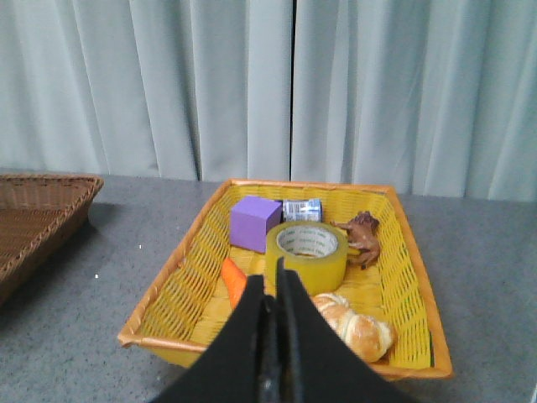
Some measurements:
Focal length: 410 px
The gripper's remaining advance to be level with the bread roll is 0.225 m.
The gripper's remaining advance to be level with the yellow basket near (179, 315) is 0.274 m.
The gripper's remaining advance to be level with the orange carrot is 0.336 m.
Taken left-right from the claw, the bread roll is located 0.092 m right.
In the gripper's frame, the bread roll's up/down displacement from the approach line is 0.196 m down.
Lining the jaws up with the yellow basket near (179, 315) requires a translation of 0.098 m left and 0.211 m down.
